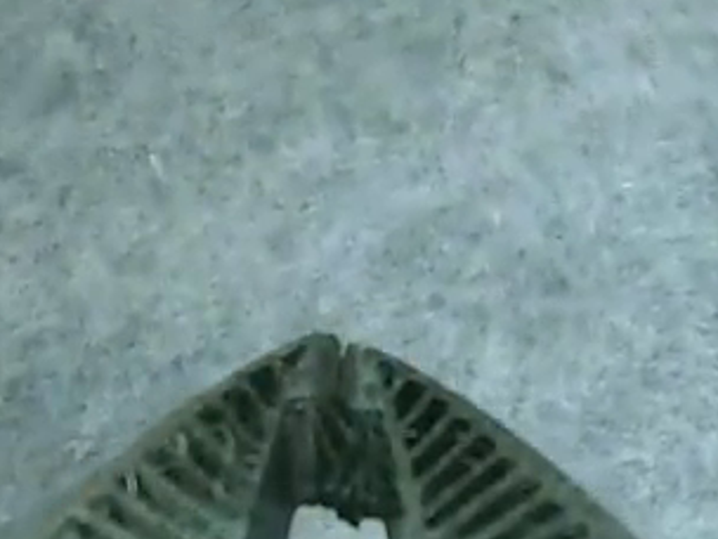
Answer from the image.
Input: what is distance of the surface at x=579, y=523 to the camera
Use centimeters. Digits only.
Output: 9.7
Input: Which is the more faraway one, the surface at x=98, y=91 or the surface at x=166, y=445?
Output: surface at x=98, y=91
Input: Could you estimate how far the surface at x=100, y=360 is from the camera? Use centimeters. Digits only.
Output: 21.5
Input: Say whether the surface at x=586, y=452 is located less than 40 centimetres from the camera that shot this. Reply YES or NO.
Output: YES.
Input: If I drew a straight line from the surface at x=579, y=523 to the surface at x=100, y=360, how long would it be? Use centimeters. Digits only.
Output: 13.8
